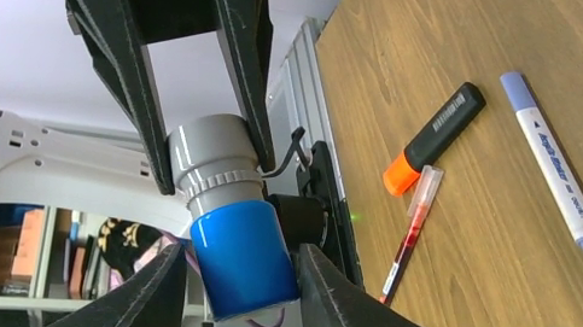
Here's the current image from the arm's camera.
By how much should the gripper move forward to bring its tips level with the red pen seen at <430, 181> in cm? Around 15.4 cm.
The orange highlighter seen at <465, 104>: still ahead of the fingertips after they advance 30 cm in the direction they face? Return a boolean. False
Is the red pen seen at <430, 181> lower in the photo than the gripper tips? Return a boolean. False.
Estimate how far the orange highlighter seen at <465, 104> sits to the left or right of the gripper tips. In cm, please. Right: 14.9 cm.
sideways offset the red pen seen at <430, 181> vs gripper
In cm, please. Right: 13.6 cm.
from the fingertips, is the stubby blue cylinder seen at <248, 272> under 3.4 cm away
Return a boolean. True
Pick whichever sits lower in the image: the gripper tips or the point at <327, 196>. The gripper tips.
